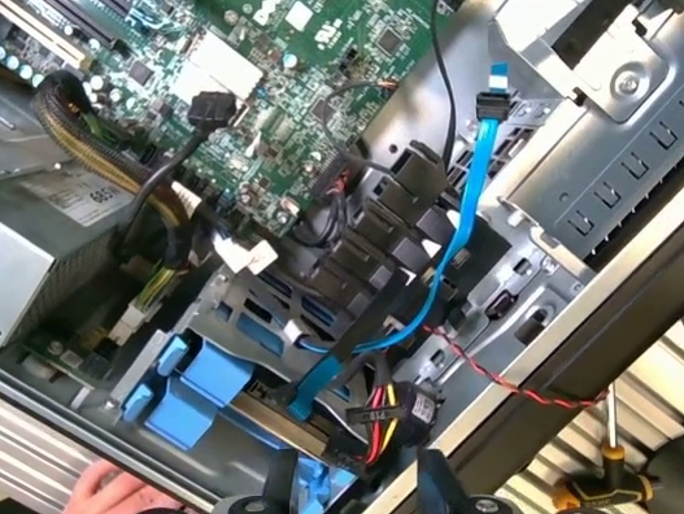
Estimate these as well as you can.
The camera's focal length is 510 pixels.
Query: The surface at x=306, y=406 — depth?
[A] 12.3cm
[B] 5.6cm
[C] 8.3cm
[D] 18.2cm
Result: D
Query: Determine the distance from the surface at x=322, y=369 to the screwdriver at x=613, y=471.
[A] 18.5cm
[B] 75.6cm
[C] 37.4cm
Result: C
Query: What's the camera depth reading for the screwdriver at x=613, y=471?
[A] 26.7cm
[B] 43.9cm
Result: B
Query: Quick one: depth of the surface at x=370, y=408?
[A] 45.6cm
[B] 20.9cm
[C] 9.6cm
[D] 4.4cm
Result: B
Query: What's the length of the vector from the surface at x=575, y=487 to the surface at x=221, y=332?
[A] 53.4cm
[B] 37.9cm
Result: B
